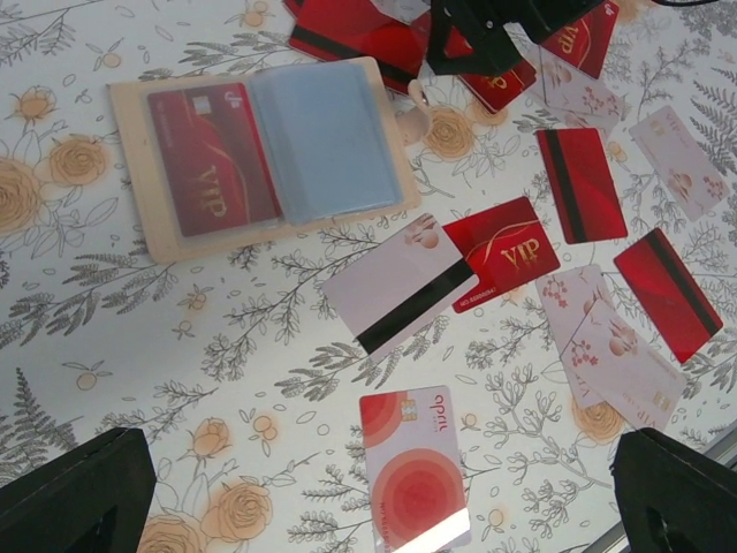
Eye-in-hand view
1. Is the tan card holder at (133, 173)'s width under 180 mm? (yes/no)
Yes.
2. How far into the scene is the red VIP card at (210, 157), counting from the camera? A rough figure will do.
Approximately 28 cm.
